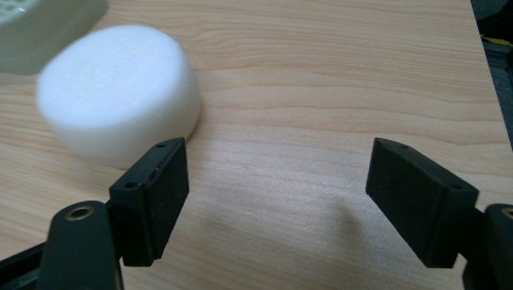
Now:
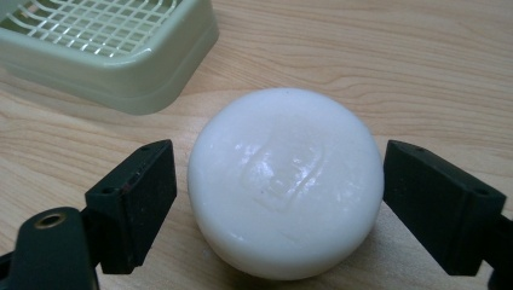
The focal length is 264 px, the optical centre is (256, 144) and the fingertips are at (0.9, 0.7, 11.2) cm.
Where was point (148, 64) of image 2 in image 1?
[22, 24]
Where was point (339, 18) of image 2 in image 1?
out of view
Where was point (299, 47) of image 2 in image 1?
[175, 12]
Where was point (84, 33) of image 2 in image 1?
out of view
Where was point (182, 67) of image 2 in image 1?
[65, 31]
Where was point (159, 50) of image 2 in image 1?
[33, 10]
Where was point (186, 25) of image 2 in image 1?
out of view
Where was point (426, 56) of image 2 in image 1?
[277, 10]
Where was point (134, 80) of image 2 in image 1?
[9, 39]
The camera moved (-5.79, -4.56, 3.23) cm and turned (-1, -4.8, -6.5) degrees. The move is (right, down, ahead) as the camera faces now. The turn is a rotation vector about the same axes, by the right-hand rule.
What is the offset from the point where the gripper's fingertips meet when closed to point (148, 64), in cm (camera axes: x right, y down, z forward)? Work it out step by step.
In image 1: (22, 24)
Lens distortion: small
With the camera's turn undone = (22, 24) rotated by (1, 4.8, 6.5) degrees = (71, 3)
Disparity in x = 71 − 148 = -77 px
Pixels from centre = 71 − 256 = -185 px
Depth = (focal length × move right − pixels from centre × move ahead) / disparity = (264 × (-5.79) − (-185) × 3.23) / (-77) = (-1528.56 − (-597.55)) / (-77) = -931.01 / (-77) = 12.1 cm
Right of the camera = (x − centre x) × depth / focal length = (148 − 256) × 12.1 / 264 = -5.0 cm
Down from the camera = (y − centre y) × depth / focal length = (64 − 144) × 12.1 / 264 = -3.7 cm
Offset = (right, down, depth) − fingertips = (-5.0, -3.7, 12.1) − (0.9, 0.7, 11.2) = (-5.9, -4.4, 0.9) cm
Between the fingers? no
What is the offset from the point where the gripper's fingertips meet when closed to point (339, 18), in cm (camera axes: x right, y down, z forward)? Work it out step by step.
In image 1: out of view, so can't triangulate
Estimated depth ≈ 17.4 cm
Right of the camera = (x − centre x) × depth / focal length = (339 − 256) × 17.4 / 264 = 5.5 cm
Down from the camera = (y − centre y) × depth / focal length = (18 − 144) × 17.4 / 264 = -8.3 cm
Offset = (right, down, depth) − fingertips = (5.5, -8.3, 17.4) − (0.9, 0.7, 11.2) = (4.6, -9.0, 6.2) cm
Between the fingers? no
